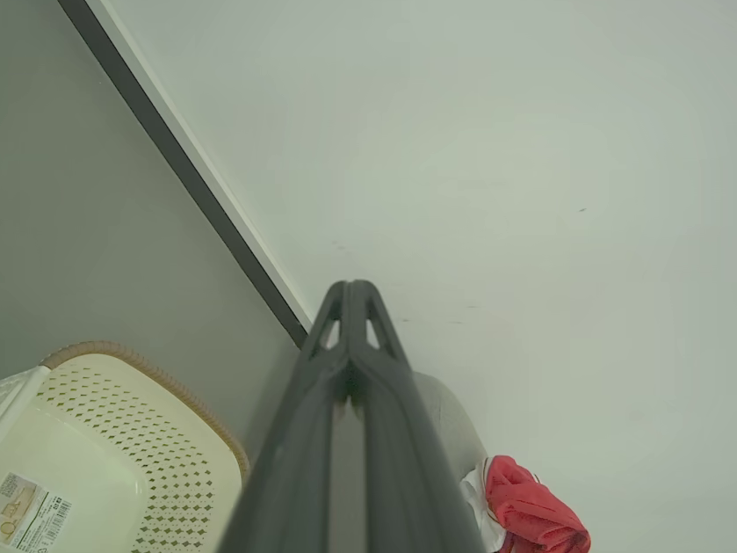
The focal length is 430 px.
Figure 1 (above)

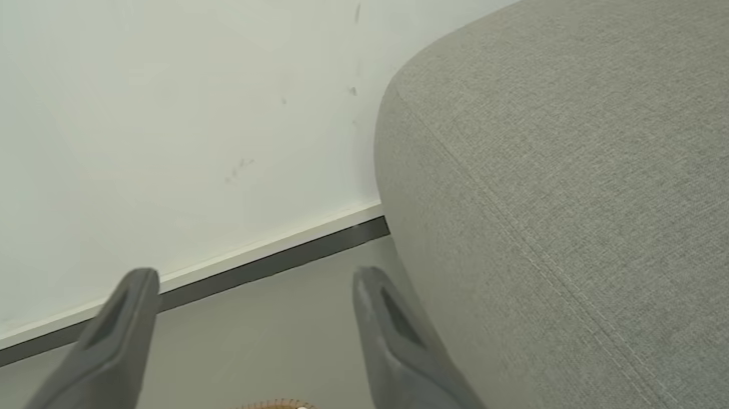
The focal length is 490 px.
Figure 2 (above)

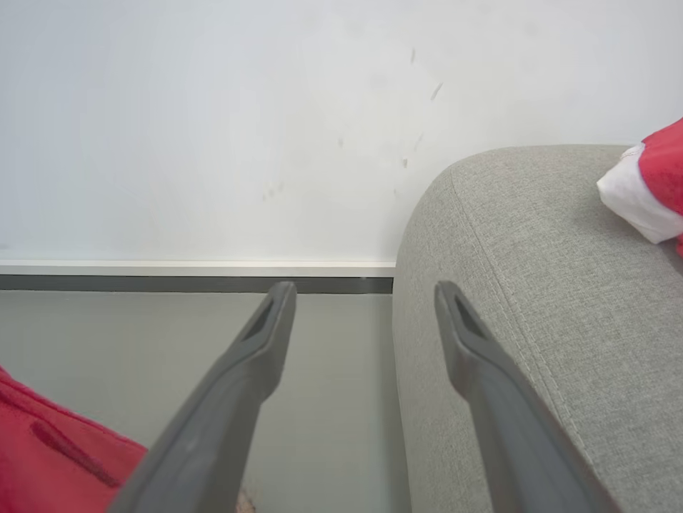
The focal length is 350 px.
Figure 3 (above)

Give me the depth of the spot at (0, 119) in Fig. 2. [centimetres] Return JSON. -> {"answer_cm": 58.1}
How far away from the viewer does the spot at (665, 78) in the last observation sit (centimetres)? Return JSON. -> {"answer_cm": 38.8}
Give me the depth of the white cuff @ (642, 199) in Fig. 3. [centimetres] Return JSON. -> {"answer_cm": 16.1}
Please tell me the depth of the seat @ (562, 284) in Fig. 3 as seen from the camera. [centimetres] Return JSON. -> {"answer_cm": 17.3}
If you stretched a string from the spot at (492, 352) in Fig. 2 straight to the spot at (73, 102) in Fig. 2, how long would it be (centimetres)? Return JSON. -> {"answer_cm": 58.8}
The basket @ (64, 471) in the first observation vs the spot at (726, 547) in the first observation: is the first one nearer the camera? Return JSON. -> {"answer": true}
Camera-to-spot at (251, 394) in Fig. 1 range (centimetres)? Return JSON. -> {"answer_cm": 75.5}
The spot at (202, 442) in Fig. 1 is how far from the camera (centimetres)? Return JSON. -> {"answer_cm": 46.6}
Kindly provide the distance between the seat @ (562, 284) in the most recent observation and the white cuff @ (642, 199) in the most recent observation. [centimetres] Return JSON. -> {"answer_cm": 5.8}
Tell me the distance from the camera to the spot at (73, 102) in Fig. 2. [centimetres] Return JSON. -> {"answer_cm": 59.7}
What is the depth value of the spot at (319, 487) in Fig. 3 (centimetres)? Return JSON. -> {"answer_cm": 39.0}
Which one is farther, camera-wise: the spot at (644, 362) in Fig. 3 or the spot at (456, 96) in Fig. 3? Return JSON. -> {"answer": "spot at (456, 96) in Fig. 3"}
